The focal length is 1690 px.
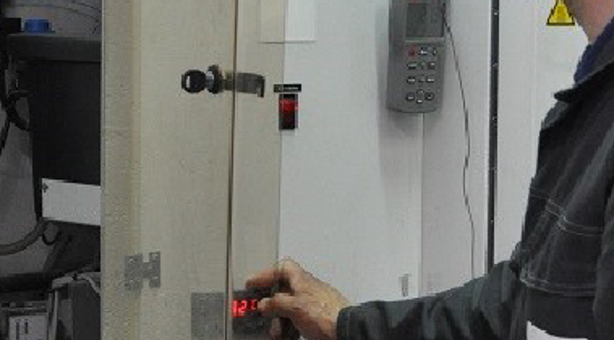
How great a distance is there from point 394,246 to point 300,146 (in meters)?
0.25

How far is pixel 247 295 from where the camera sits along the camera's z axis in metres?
2.39

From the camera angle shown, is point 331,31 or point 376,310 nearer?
point 376,310

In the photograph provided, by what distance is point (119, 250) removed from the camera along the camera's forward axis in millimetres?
2661

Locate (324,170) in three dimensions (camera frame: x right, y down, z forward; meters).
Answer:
(0.03, 0.00, 2.73)

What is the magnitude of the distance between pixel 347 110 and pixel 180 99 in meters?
0.34

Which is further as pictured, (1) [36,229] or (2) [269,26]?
(1) [36,229]

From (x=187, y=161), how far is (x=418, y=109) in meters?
0.42

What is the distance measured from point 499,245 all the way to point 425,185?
20 cm

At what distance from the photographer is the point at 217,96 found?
238cm

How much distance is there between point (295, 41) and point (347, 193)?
0.27 m

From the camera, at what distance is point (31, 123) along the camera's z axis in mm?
3347

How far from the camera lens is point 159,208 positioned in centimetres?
257

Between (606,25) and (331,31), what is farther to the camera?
(331,31)

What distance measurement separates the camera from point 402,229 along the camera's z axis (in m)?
2.81

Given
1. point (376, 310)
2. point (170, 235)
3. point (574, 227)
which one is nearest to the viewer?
point (574, 227)

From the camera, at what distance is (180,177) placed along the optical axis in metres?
2.52

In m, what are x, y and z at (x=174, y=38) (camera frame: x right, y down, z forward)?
(-0.20, -0.20, 2.51)

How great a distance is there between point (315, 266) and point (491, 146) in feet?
1.13

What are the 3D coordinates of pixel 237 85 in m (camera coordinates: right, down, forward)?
(-0.10, -0.12, 2.33)

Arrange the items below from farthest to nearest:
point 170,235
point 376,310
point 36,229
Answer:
point 36,229
point 170,235
point 376,310

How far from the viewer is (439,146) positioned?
9.07ft

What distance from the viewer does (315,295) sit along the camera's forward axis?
2396 millimetres
